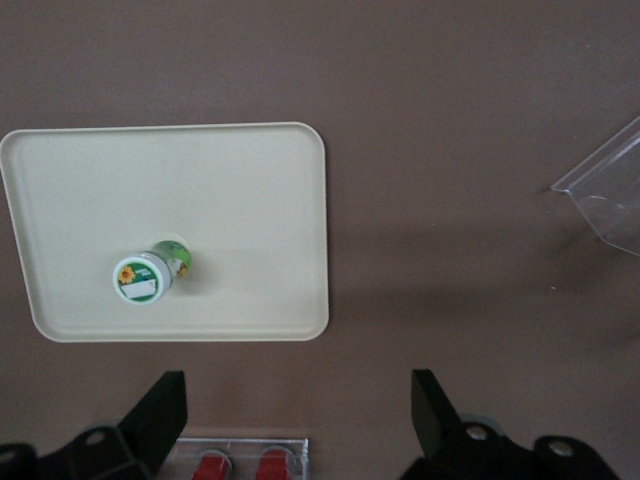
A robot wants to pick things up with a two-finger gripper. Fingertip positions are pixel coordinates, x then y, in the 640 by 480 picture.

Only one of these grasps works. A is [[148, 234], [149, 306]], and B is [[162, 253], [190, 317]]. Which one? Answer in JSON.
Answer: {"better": "A", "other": "finger_hits_object"}

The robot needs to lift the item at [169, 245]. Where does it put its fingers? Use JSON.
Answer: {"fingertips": [[131, 244], [172, 299]]}

